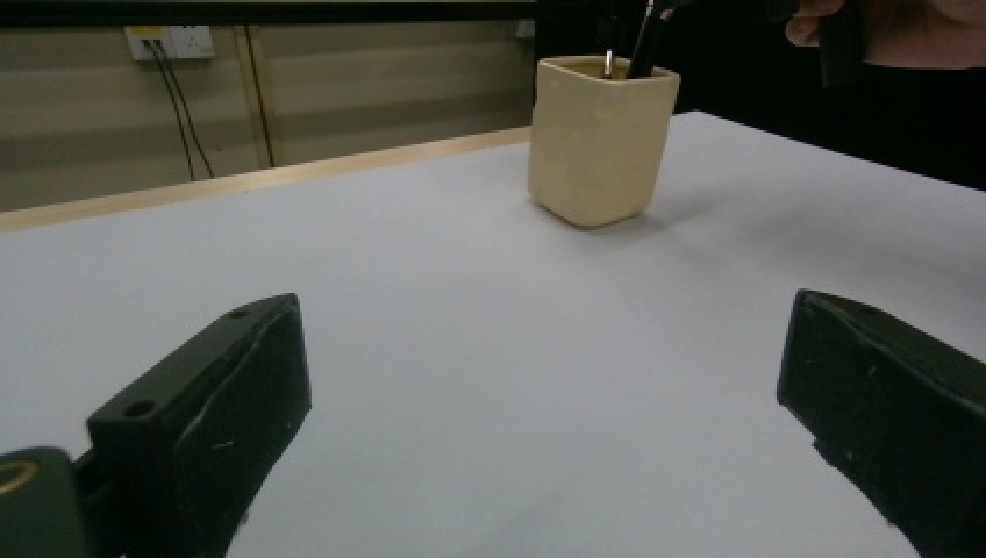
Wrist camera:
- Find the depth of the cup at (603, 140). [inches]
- Close to 13.3 in.
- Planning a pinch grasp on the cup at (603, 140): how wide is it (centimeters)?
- Probably around 9.5 cm.
